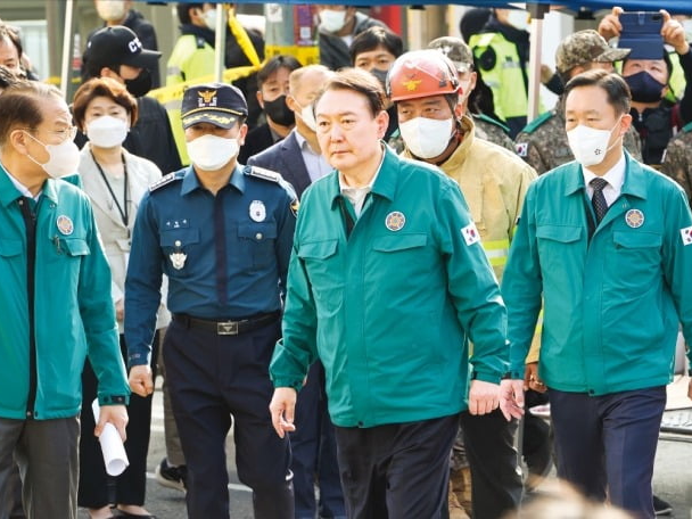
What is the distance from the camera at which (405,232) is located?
10.1m

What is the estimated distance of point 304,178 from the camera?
14.9m

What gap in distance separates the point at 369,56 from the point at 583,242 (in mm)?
6629

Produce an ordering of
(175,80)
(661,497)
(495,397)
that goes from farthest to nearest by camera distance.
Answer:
(175,80), (661,497), (495,397)

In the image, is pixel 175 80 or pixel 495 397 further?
pixel 175 80

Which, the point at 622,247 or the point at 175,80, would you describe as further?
the point at 175,80

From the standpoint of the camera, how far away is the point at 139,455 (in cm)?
1454

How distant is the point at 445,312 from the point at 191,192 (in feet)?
8.30

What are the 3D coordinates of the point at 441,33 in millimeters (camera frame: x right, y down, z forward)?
(990, -2354, 29061)

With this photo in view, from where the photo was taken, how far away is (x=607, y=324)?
11190 mm

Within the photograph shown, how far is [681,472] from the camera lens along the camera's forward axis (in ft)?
52.7

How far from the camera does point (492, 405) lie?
10.0 m

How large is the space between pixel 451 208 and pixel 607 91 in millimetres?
1786

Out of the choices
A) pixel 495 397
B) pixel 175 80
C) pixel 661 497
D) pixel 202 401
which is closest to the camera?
pixel 495 397

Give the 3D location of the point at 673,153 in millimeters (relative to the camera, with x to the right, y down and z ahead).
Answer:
(1838, -598, 15669)

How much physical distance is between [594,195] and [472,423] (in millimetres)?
1252

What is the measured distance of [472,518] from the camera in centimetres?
1237

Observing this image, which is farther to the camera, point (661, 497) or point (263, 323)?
point (661, 497)

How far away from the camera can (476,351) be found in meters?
10.1

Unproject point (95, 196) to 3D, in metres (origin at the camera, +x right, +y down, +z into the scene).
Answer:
(-1.29, -0.33, 14.38)

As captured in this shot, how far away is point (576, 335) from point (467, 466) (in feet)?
8.79

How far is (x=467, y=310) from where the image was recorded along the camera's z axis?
1022 cm

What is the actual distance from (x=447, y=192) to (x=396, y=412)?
2.81ft
